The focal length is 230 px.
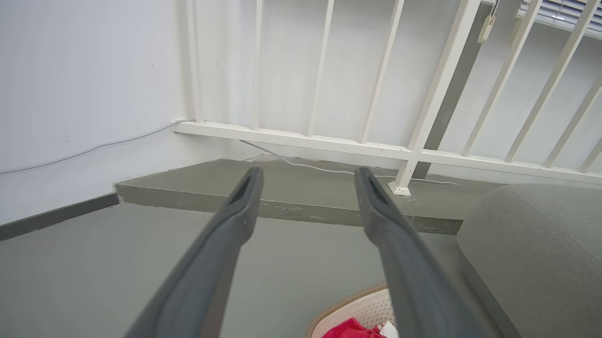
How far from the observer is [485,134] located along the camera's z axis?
90.1 cm

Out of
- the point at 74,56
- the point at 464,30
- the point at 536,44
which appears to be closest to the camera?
the point at 74,56

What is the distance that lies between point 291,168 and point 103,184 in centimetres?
63.2

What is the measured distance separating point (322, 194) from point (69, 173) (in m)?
0.76

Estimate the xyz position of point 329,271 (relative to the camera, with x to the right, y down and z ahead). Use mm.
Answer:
(84, 305, 632)

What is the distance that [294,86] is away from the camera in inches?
37.45

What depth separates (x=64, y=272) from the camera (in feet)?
1.73

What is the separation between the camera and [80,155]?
621 millimetres

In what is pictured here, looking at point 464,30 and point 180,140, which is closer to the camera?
point 464,30

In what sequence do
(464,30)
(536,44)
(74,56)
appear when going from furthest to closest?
1. (536,44)
2. (464,30)
3. (74,56)

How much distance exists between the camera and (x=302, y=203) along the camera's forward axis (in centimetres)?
76.5

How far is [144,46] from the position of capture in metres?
0.61

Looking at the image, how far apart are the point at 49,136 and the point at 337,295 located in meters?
0.84

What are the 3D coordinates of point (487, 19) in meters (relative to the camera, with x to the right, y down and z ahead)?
(0.595, -0.453, 0.693)

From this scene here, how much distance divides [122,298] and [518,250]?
0.87 meters

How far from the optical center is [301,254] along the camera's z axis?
671 millimetres

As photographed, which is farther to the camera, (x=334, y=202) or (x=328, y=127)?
(x=328, y=127)

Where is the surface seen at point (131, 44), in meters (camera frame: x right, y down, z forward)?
(-0.441, -0.308, 0.587)

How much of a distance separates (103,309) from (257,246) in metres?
0.37

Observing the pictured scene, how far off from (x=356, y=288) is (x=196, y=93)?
2.414ft

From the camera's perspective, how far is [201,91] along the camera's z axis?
756mm

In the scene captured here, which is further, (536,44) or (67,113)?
(536,44)

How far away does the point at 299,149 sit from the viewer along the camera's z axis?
3.449 ft
